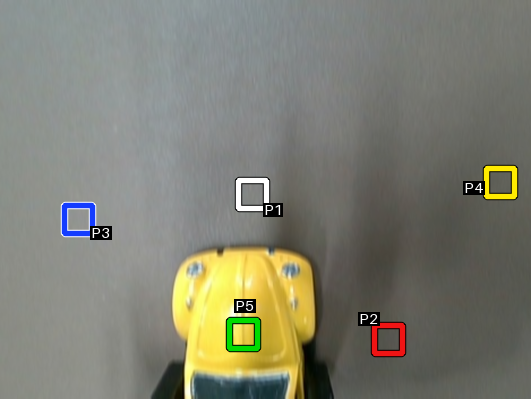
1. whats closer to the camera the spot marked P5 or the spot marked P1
The spot marked P5
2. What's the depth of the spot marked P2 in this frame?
6.0 inches
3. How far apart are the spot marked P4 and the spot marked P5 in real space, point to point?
3.8 inches
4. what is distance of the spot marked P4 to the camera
5.7 inches
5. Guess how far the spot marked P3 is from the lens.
6.2 inches
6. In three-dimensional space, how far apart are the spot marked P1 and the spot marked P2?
2.8 inches
